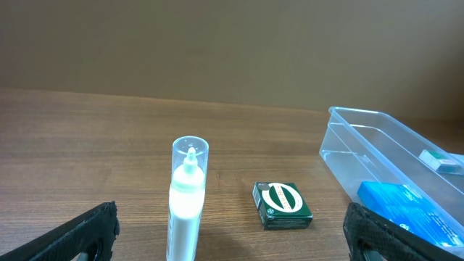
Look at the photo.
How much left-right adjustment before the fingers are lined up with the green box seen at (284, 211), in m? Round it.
Something like 0.07m right.
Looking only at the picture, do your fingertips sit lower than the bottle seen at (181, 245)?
No.
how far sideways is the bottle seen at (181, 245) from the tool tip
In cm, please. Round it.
Estimate: 4cm left.
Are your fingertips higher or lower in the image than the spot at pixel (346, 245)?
In the image, the fingertips appear higher than the spot at pixel (346, 245).
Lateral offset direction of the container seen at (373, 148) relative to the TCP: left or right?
The container seen at (373, 148)? right.
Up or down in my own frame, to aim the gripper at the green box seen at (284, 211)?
It's down.
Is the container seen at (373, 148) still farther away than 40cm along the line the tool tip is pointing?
No.
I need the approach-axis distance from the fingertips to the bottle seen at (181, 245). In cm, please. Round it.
Roughly 7cm ahead of the tips.
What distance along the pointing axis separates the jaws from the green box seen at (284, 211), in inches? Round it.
6in along the approach axis.
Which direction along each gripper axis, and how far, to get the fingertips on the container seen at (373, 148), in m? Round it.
The gripper should go 0.20m right, 0.09m down and 0.21m forward.
